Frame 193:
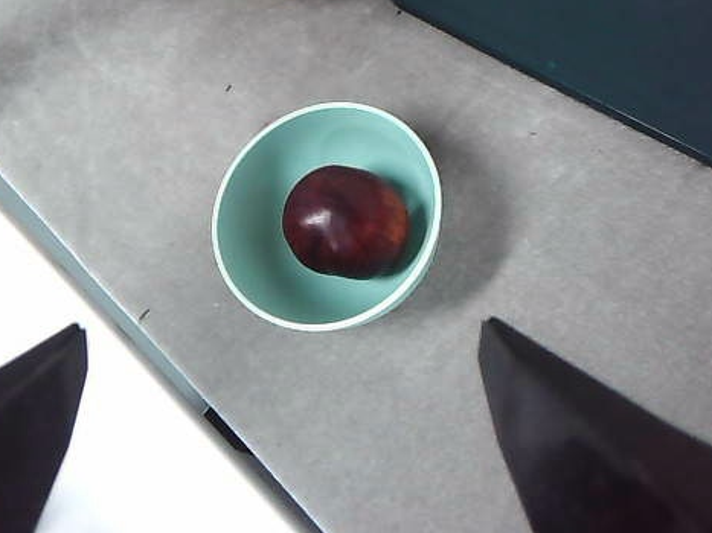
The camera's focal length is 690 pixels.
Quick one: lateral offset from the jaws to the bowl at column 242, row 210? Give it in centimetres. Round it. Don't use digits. Left two centimetres
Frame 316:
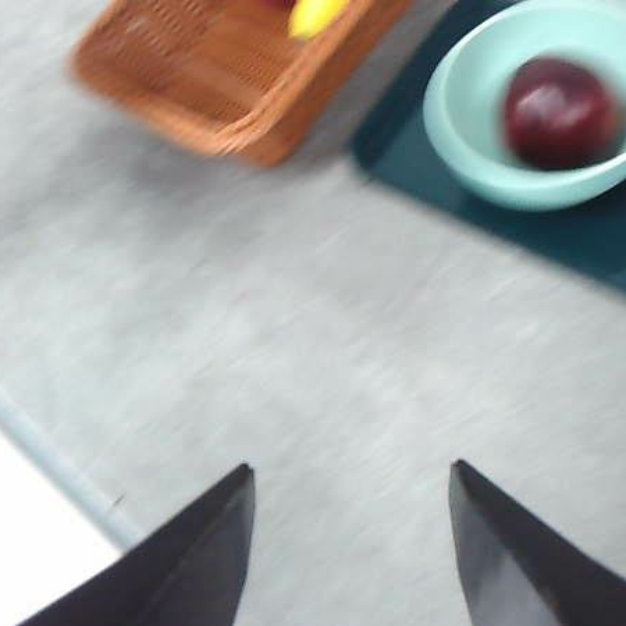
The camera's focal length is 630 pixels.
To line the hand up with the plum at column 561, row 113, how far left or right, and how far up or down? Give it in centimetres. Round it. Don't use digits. Right eleven centimetres and up six centimetres
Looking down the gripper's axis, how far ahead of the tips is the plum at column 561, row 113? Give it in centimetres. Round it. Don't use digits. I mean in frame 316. Twenty-three centimetres
